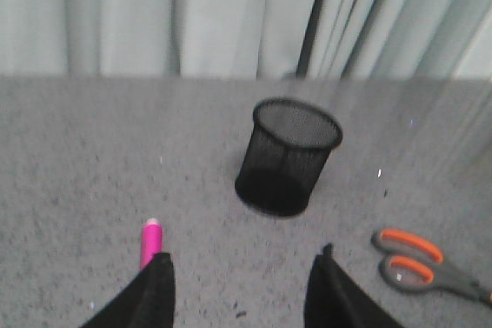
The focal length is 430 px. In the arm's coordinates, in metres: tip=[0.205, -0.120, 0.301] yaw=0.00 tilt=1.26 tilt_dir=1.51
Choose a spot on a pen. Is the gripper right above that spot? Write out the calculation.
Pen: pixel (150, 244)
Going straight down, the gripper lands: below the image
Error right in the image ≈ -0.037 m
Error up in the image ≈ 0.164 m
Image right, in the arm's axes = (cos(yaw), sin(yaw)) = (cos(0.00), sin(0.00)) = (1.000, 0.000)
Image up, in the arm's axes = (-sin(yaw), cos(yaw)) = (0.000, 1.000)
Move = error right × image right + error up × image up = -0.037 × (1.000, 0.000) + 0.164 × (0.000, 1.000) = (-0.037, 0.164) m
New position = tip + move = (0.205, -0.120) + (-0.037, 0.164) = (0.168, 0.044) m
Length of the move = √((-0.037)² + 0.164²) = 0.168 m
Lined up (within 0.02 m)? 0.168 ≥ 0.02, so no
